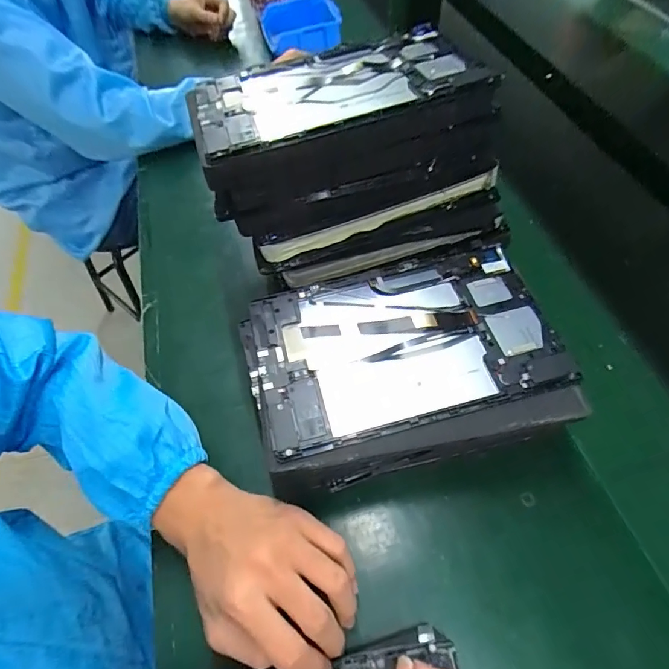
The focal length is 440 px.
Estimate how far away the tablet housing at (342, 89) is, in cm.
39.1
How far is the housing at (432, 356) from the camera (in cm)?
36.6
